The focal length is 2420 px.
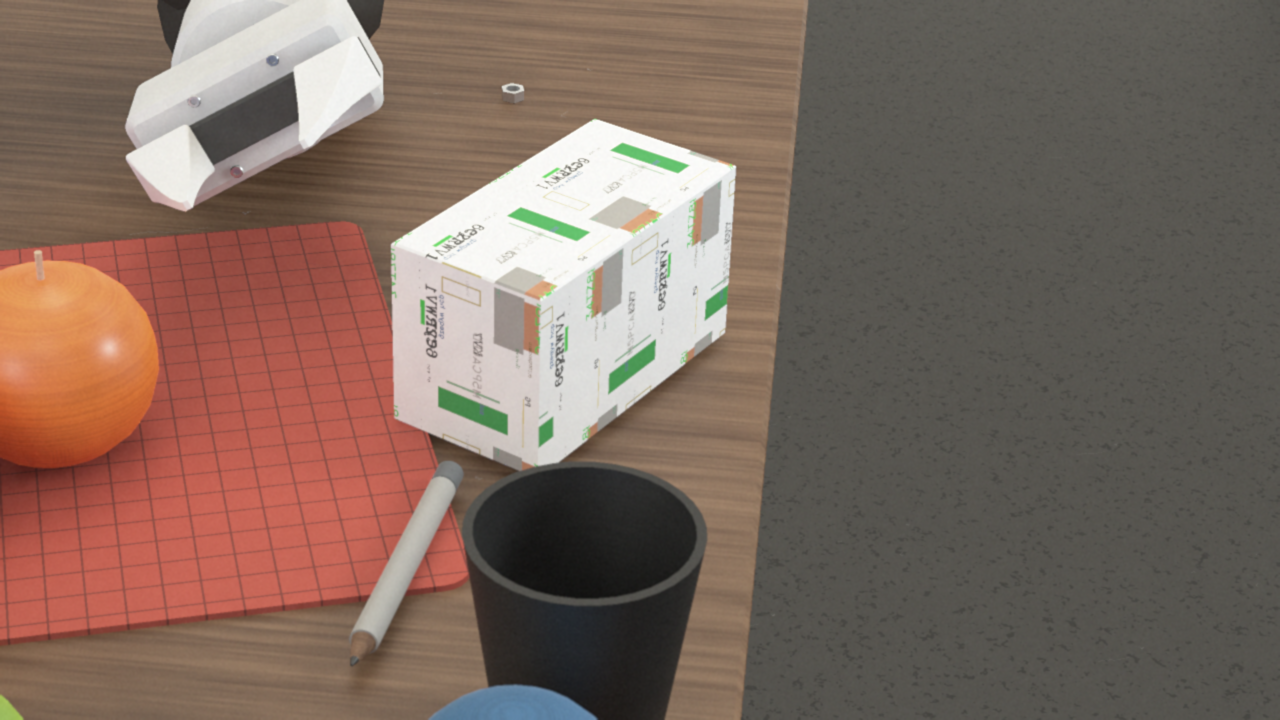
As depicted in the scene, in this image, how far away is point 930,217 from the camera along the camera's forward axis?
242.7cm

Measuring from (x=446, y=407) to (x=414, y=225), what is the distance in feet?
0.549

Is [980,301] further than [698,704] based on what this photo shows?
Yes

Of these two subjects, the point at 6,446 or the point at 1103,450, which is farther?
the point at 1103,450

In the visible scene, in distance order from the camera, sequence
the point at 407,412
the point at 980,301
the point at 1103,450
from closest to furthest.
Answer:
the point at 407,412, the point at 1103,450, the point at 980,301

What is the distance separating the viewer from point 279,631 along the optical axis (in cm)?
77.4

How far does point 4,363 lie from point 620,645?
25.1cm

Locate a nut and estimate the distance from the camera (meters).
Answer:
(512, 93), 1.106 meters

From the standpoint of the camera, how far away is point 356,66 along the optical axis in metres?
0.903

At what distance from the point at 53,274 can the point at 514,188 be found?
0.545 feet

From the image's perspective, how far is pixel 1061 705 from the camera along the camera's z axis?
1.786m

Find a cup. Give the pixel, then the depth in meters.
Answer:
(585, 557), 0.736 meters

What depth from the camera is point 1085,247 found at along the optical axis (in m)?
2.386

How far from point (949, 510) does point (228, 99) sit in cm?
117.0

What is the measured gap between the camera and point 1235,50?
2804mm

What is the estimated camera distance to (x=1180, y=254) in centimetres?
238.1

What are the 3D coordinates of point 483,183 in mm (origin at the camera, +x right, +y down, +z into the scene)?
(-67, -76, 1040)

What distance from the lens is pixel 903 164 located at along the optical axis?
2525 millimetres

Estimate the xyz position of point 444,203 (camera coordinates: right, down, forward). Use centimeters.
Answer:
(-8.3, -6.6, 102.4)
